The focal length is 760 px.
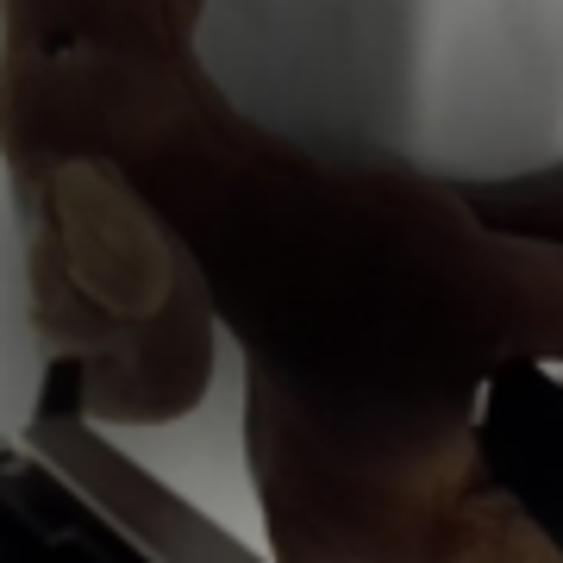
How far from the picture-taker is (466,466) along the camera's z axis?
162 mm

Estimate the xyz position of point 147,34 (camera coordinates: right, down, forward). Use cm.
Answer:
(-2.3, -4.3, 13.0)

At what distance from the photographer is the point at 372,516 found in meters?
0.164

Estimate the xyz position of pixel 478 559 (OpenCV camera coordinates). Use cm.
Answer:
(4.0, 5.8, 17.0)

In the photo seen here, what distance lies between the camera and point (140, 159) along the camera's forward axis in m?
0.133

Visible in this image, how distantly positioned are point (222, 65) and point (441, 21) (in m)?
0.052

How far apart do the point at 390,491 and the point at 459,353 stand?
3.4 centimetres

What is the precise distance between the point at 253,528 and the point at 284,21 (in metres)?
0.143

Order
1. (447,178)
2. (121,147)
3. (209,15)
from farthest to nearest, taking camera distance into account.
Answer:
(447,178)
(209,15)
(121,147)

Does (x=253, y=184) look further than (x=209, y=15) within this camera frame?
No

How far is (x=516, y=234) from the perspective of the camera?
0.182 m

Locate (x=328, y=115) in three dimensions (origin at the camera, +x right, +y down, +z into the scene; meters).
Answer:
(0.011, -0.041, 0.191)

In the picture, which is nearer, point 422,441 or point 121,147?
point 121,147

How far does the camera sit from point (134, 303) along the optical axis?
127 mm

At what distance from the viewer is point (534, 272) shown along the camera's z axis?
0.151m

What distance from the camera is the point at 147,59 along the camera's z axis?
5.16 inches

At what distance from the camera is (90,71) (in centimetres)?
12.9

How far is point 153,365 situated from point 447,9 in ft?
0.369

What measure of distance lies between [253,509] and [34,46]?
0.495ft

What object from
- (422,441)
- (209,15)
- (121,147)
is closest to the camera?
(121,147)

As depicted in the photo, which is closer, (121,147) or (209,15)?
(121,147)

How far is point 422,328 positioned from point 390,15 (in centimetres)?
8.1

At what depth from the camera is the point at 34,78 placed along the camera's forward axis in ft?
0.420
